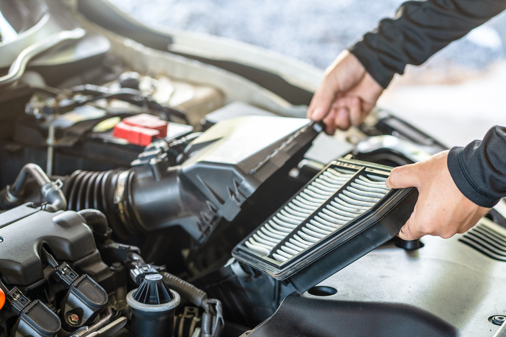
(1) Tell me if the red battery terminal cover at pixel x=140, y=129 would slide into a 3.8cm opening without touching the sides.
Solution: no
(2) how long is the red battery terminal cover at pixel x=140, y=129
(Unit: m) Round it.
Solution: 0.09m
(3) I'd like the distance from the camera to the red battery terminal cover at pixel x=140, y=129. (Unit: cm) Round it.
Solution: 101cm
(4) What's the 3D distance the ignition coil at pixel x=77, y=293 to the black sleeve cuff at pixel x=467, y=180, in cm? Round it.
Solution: 45cm
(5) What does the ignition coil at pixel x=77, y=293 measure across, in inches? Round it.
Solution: 2in
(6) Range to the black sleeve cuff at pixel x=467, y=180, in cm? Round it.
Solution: 68cm
